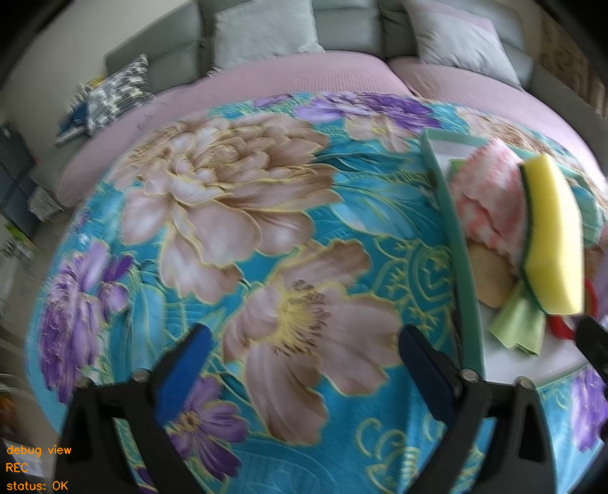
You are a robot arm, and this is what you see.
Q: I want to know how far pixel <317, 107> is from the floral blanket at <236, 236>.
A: Approximately 9.2 inches
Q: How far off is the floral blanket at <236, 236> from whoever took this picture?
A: Approximately 7.2 inches
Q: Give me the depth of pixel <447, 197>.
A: Approximately 5.6 inches
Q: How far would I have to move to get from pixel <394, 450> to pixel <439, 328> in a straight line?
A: Approximately 3.1 inches
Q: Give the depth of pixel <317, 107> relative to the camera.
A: Approximately 11.0 inches
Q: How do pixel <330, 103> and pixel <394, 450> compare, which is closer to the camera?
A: Pixel <394, 450>
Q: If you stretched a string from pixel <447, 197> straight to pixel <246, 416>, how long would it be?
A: Approximately 7.7 inches
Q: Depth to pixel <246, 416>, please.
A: Approximately 4.4 inches
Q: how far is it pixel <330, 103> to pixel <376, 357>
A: Approximately 12.9 inches
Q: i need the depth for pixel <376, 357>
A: Approximately 4.8 inches
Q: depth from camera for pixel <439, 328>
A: Approximately 4.9 inches
